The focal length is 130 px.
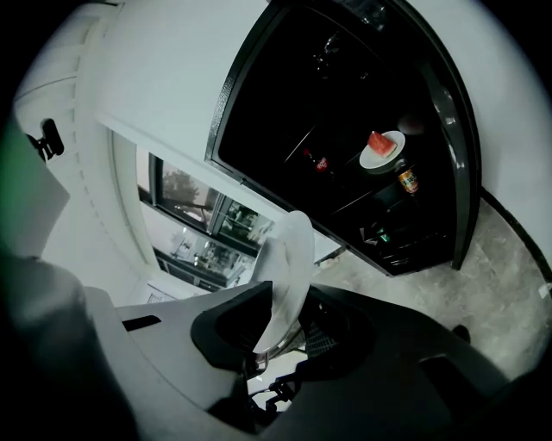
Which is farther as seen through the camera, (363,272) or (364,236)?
(363,272)

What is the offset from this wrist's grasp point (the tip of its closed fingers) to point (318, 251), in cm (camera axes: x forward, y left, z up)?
(94.3, -30.6, -19.8)

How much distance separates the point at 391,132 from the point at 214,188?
84.8 centimetres

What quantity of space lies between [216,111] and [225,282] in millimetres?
3050

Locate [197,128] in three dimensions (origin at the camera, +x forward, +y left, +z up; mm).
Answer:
(505, 428, 463)

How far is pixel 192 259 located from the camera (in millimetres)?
2027

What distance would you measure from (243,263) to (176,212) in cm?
117.6

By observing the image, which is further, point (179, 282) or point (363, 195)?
point (179, 282)

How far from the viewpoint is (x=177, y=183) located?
1054mm

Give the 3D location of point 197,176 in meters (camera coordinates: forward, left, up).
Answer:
(0.667, 0.496, 0.263)

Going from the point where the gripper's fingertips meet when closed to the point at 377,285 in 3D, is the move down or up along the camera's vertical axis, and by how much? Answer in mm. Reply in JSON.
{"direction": "down", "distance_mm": 358}

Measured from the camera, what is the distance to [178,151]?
57.6 centimetres

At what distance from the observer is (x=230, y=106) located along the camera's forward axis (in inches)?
6.67

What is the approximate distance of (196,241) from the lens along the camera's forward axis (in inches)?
64.01

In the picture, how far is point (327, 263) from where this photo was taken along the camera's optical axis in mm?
1086

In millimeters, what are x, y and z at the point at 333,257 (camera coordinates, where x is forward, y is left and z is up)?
(1089, -447, -328)

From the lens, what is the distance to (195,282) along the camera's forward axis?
2.693 m

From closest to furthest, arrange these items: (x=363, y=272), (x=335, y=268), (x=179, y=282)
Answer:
1. (x=363, y=272)
2. (x=335, y=268)
3. (x=179, y=282)

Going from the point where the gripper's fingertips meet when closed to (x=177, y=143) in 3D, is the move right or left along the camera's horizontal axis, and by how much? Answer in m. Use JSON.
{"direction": "left", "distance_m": 0.580}

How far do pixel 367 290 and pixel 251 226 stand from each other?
122.6 cm

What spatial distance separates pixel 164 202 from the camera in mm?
1208

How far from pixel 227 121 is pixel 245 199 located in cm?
58.0

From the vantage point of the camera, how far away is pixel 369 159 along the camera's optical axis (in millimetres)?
320

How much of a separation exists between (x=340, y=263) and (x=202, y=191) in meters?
1.408

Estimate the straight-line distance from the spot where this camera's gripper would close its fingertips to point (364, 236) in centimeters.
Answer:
48.3

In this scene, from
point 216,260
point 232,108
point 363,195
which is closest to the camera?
point 232,108

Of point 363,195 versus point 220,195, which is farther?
point 220,195
